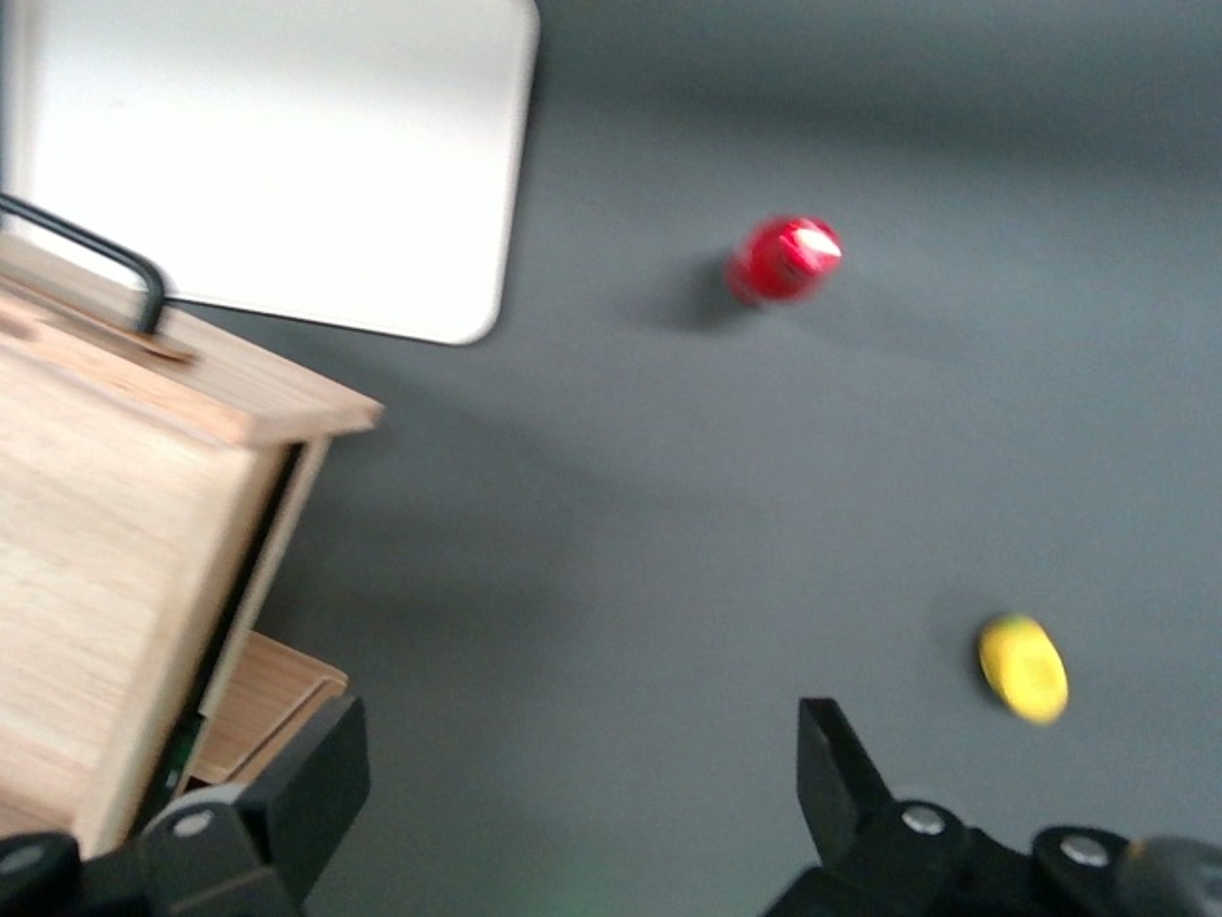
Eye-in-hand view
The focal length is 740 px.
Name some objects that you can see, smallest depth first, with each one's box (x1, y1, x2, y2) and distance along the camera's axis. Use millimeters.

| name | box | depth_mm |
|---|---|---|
| wooden box | [0, 235, 380, 856] | 391 |
| red ball | [726, 216, 842, 306] | 413 |
| white board | [4, 0, 538, 344] | 559 |
| wooden box | [189, 632, 348, 785] | 567 |
| yellow oval object | [980, 615, 1069, 724] | 581 |

